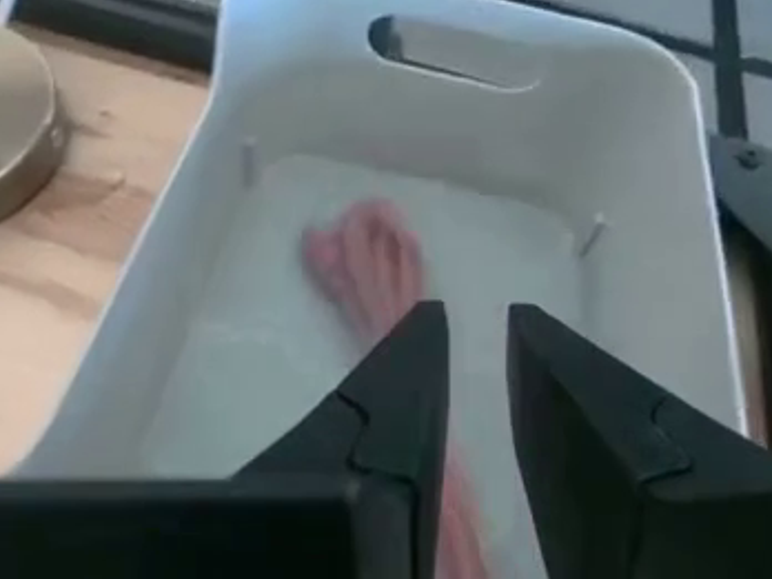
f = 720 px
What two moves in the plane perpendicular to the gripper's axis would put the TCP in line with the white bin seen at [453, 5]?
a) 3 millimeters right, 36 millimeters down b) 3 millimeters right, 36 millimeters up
b

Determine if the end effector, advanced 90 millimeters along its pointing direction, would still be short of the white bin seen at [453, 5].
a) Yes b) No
a

